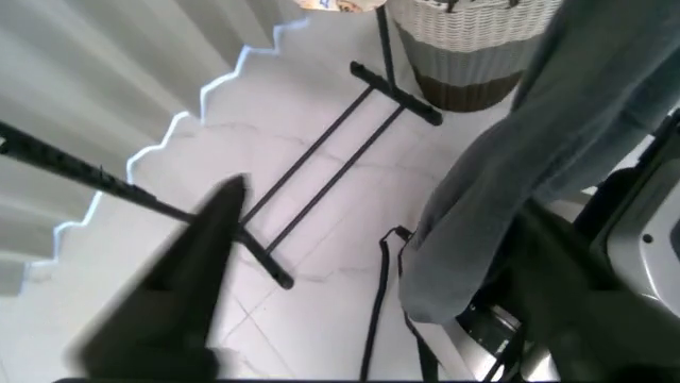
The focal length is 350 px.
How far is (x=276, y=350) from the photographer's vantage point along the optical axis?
3.331ft

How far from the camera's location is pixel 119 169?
1.319m

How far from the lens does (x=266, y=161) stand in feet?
4.076

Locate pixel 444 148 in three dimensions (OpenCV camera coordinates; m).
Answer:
(0.342, -0.148, 1.111)

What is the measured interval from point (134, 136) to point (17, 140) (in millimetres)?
881

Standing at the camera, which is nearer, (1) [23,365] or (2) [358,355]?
(2) [358,355]

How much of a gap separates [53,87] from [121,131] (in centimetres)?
25.6

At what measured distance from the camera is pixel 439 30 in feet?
2.628

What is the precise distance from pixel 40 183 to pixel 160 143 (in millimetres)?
406

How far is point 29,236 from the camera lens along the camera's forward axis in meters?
1.219

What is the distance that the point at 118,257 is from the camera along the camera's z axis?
124.0cm

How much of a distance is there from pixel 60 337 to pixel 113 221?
425 millimetres

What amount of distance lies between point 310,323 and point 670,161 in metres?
0.913

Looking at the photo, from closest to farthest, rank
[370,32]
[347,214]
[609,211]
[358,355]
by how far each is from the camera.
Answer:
1. [609,211]
2. [358,355]
3. [347,214]
4. [370,32]

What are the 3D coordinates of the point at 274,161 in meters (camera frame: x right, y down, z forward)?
(-0.228, -0.119, 1.234)

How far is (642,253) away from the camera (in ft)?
0.887

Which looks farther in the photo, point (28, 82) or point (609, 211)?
point (28, 82)

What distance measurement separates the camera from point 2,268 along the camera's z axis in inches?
47.88

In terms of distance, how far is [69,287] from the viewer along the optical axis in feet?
4.068

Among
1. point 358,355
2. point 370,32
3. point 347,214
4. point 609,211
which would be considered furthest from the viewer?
point 370,32

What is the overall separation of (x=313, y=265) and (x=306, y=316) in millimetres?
152

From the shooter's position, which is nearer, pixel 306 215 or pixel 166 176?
pixel 306 215

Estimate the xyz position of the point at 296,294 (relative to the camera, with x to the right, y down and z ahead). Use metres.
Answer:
(-0.127, 0.306, 1.057)
